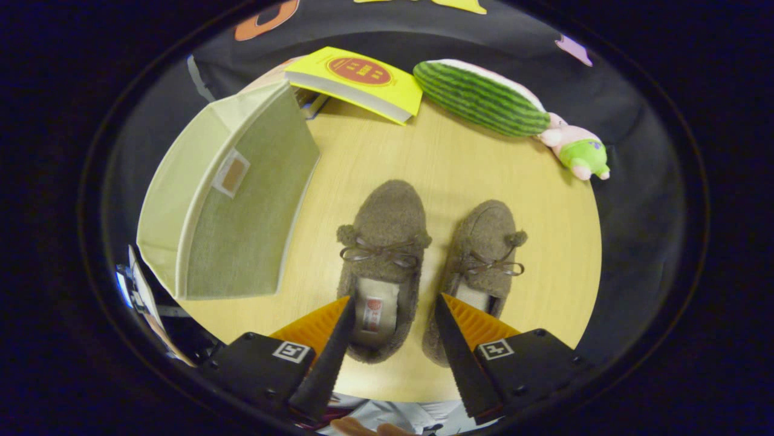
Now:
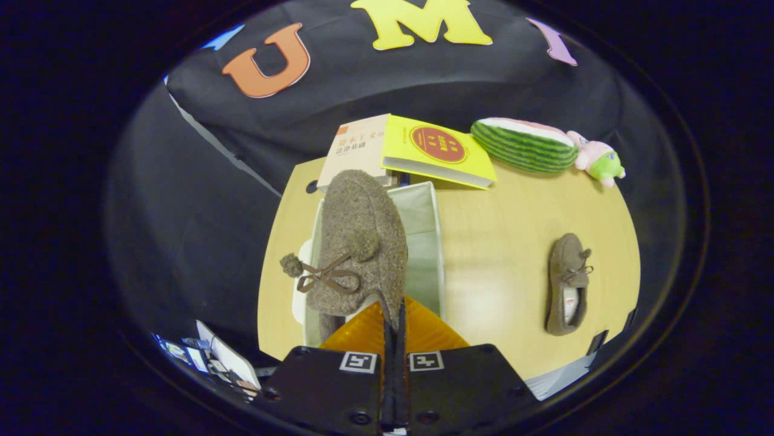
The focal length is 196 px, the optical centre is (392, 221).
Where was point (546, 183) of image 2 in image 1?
[491, 142]
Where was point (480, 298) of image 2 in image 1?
[324, 249]
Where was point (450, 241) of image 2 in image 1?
[321, 170]
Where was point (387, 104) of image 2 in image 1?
[344, 44]
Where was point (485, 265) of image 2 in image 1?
[348, 207]
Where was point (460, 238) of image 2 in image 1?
[334, 168]
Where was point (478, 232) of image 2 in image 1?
[360, 166]
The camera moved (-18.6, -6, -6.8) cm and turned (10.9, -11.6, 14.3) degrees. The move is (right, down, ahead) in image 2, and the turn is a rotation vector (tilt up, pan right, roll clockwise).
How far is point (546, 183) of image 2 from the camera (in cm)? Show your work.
Same point in image 1: (491, 142)
Lens distortion: too large to triangulate
Estimated depth ≈ 39.3 cm
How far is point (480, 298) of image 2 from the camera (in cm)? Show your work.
Same point in image 1: (324, 249)
Lens distortion: too large to triangulate
Estimated depth ≈ 31.1 cm
